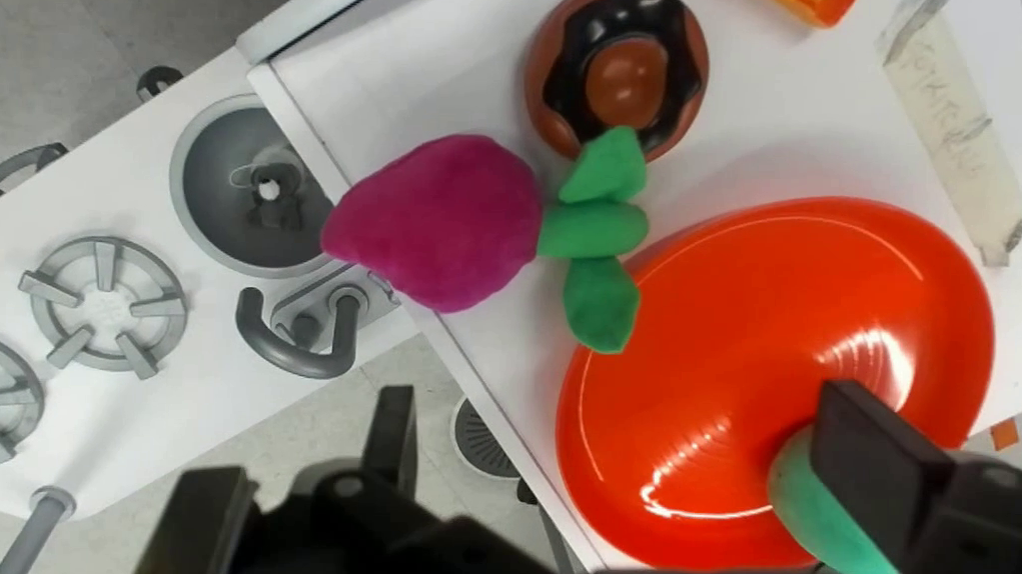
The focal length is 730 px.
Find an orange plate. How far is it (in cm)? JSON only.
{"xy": [818, 289], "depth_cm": 29.7}
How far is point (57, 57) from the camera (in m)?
0.985
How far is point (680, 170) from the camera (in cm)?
27.4
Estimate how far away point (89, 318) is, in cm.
66.5
